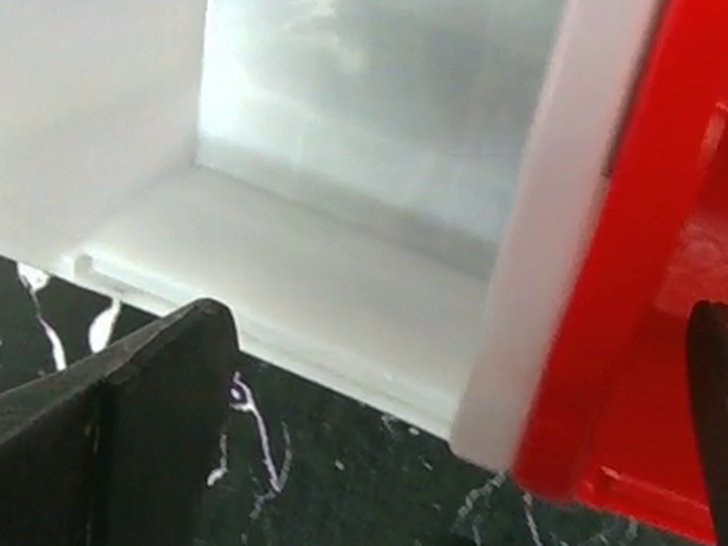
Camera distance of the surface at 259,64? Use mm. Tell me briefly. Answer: The range from the camera to the surface at 259,64 is 222 mm.
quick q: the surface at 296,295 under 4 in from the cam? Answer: no
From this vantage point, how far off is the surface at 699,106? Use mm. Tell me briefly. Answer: The surface at 699,106 is at a depth of 107 mm.
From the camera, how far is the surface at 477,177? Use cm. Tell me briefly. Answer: The surface at 477,177 has a depth from the camera of 20.9 cm.
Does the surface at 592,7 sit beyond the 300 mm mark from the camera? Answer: no
